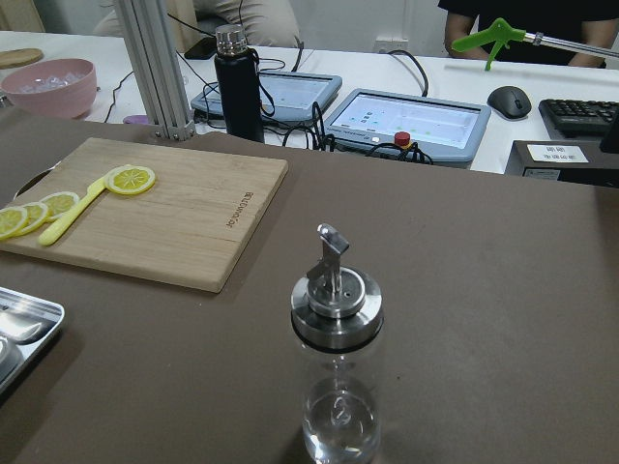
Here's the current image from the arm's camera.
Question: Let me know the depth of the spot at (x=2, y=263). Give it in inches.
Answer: ~20.5 in.

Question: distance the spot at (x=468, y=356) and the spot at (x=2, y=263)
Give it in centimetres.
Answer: ~52.1 cm.

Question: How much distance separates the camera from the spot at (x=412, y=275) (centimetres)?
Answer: ~47.8 cm.

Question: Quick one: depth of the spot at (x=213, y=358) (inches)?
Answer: ~16.2 in.

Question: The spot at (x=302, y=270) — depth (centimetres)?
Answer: ~49.0 cm.

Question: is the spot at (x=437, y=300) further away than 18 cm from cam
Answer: Yep.

